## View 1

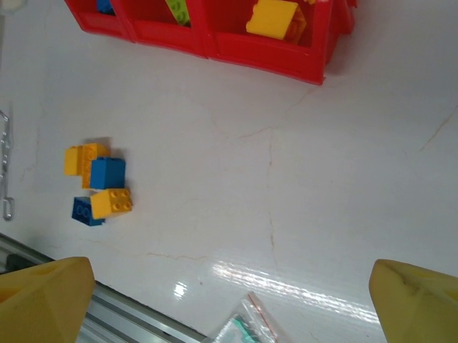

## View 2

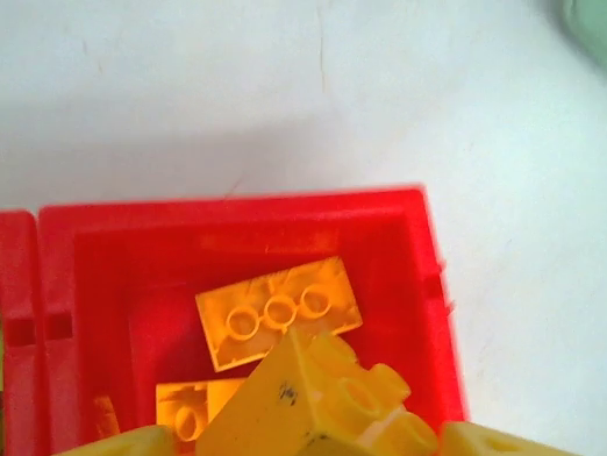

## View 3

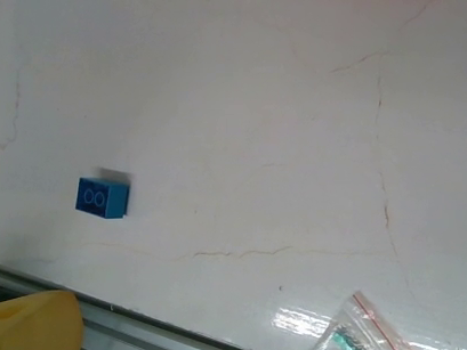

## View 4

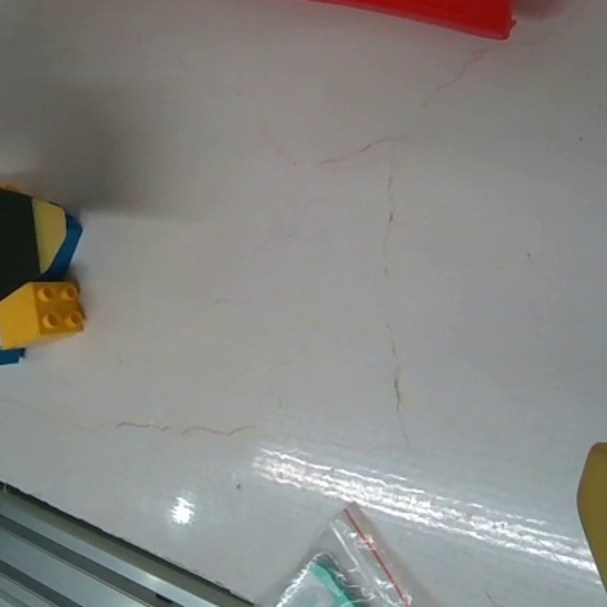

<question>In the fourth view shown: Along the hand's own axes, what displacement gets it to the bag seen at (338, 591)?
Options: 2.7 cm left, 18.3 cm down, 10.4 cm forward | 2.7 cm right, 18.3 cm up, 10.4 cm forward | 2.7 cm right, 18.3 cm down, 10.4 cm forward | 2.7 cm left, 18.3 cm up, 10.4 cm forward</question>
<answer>2.7 cm right, 18.3 cm down, 10.4 cm forward</answer>
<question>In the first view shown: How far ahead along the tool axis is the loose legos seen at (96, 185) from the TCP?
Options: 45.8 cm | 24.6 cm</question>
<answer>24.6 cm</answer>
